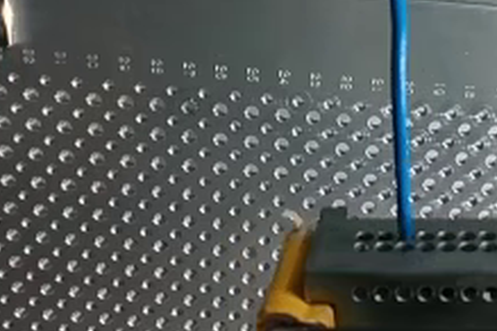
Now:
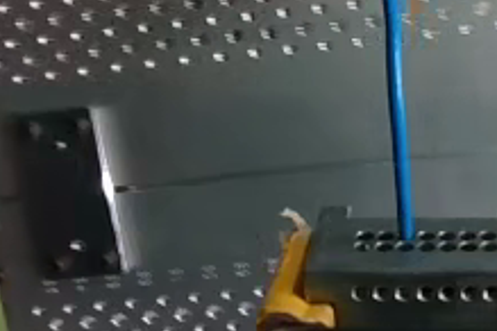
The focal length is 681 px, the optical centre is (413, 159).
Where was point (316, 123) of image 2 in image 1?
out of view
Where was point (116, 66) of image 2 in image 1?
out of view
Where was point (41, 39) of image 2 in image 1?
out of view
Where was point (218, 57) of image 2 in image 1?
out of view
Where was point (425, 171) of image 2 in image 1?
[312, 3]
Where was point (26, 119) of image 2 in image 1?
out of view
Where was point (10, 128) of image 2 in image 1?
out of view
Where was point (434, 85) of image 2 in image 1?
out of view
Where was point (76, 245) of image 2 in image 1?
out of view
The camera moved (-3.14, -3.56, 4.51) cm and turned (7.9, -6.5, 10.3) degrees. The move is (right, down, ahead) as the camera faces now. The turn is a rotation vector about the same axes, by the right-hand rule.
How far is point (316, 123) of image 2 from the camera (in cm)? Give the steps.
Same point in image 1: out of view, so can't triangulate
Depth by eye ≈ 39.0 cm
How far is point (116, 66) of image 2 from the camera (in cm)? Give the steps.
Same point in image 1: out of view, so can't triangulate
Depth by eye ≈ 39.4 cm
